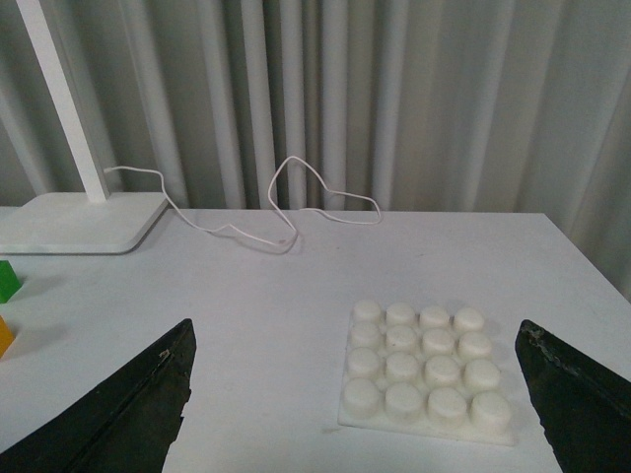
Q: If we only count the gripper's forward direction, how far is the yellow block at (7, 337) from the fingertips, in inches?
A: 7.5 inches.
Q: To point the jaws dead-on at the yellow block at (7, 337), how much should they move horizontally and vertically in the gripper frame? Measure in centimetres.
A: 29.5 centimetres left, 18.9 centimetres down.
